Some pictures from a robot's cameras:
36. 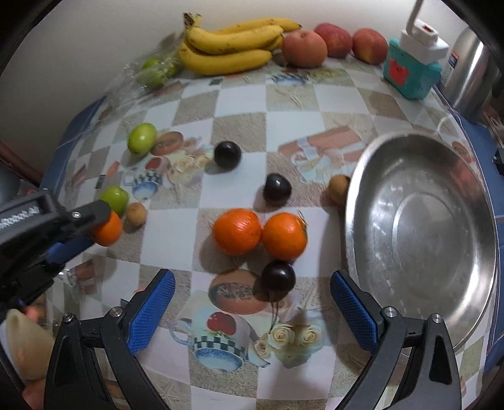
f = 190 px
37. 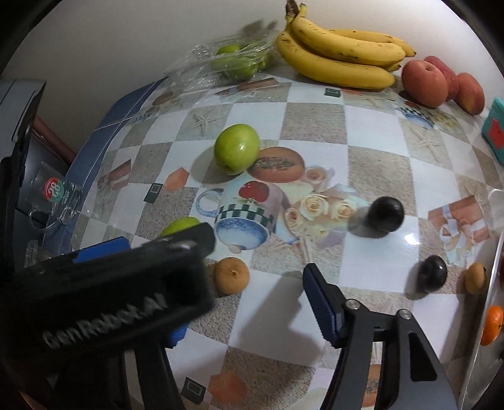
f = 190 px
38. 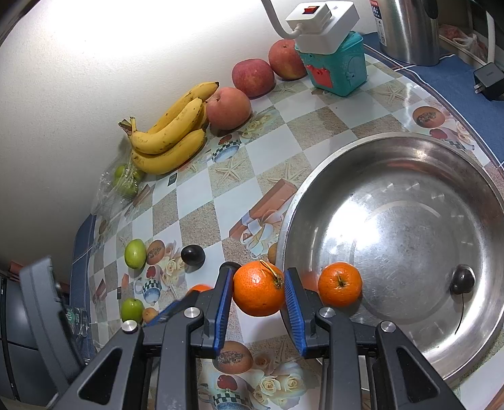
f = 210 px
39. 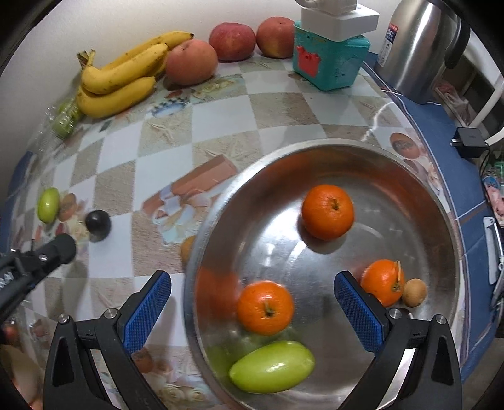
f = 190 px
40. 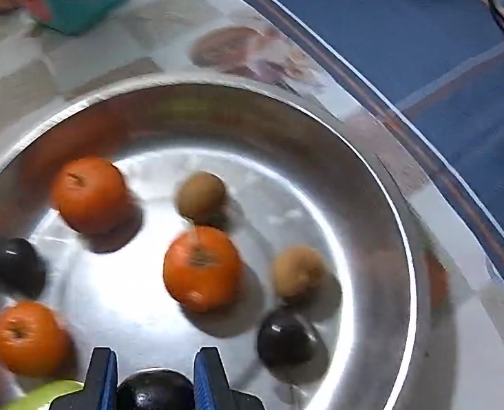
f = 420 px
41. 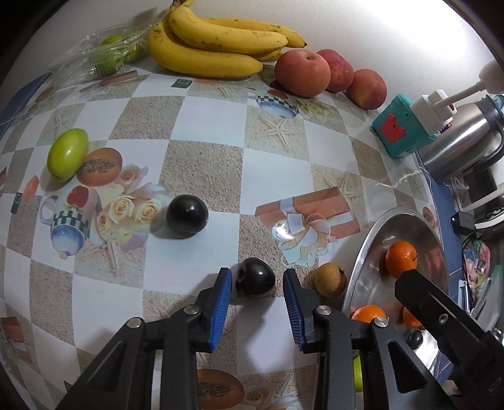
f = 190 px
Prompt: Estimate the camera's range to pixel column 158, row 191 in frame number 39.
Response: Roughly 17 cm.

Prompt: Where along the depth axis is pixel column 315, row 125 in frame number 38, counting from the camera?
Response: Roughly 25 cm.

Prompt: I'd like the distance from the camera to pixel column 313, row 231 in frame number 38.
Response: Roughly 19 cm.

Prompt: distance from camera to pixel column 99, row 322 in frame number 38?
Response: Roughly 32 cm.

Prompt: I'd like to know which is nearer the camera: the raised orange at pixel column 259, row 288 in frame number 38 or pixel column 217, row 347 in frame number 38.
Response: Pixel column 217, row 347 in frame number 38.

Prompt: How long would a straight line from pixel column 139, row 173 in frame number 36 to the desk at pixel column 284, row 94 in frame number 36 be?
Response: Roughly 22 cm.

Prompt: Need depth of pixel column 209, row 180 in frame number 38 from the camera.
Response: Roughly 30 cm.

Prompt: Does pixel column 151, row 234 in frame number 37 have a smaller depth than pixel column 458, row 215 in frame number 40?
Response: Yes.

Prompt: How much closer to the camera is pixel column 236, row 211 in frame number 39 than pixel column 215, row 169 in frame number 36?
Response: 7 cm.

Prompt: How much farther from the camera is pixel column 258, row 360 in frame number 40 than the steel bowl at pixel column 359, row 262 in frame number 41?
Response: 6 cm.

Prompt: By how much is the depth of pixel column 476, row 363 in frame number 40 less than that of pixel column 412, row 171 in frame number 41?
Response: 8 cm.

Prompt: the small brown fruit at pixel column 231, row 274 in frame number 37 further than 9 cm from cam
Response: Yes.

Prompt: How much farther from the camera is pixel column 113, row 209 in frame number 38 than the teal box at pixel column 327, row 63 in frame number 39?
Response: 30 cm.

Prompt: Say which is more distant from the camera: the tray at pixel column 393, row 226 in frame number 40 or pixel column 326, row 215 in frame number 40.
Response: Pixel column 326, row 215 in frame number 40.

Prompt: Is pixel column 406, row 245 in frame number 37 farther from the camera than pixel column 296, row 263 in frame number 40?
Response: No.

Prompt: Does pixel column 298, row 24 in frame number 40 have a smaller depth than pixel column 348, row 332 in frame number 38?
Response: No.

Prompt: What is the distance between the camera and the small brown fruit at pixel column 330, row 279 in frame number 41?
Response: Roughly 13 cm.

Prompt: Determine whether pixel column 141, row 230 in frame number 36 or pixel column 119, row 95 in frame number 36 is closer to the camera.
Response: Pixel column 141, row 230 in frame number 36.

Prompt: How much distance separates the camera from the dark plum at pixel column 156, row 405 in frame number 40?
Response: Roughly 11 cm.

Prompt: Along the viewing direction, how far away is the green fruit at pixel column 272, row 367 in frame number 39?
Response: Roughly 9 cm.

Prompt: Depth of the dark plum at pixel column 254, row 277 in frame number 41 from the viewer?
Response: Roughly 12 cm.

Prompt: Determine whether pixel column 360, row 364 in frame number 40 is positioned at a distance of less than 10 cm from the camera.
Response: No.

